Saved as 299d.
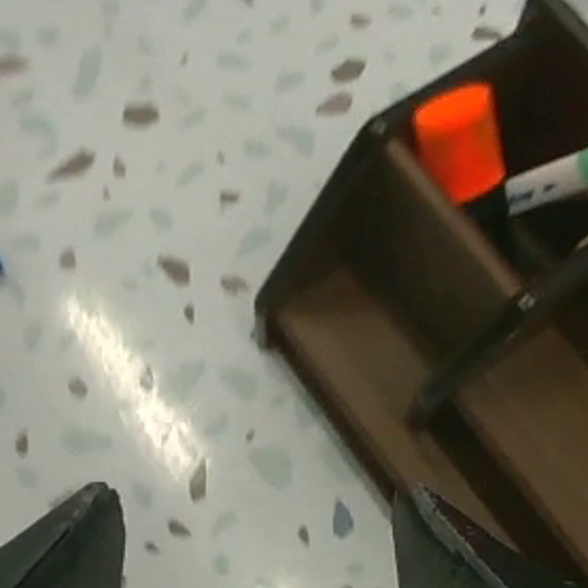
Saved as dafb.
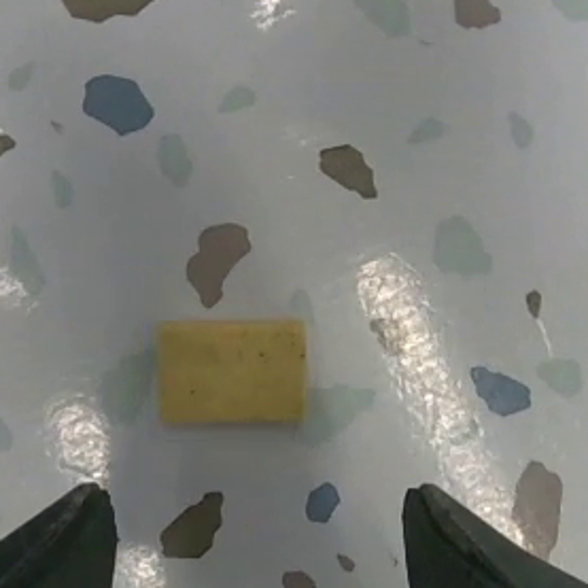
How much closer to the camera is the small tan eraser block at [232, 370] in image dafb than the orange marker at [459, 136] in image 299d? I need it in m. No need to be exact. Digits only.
0.09
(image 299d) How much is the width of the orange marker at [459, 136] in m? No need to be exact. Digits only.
0.03
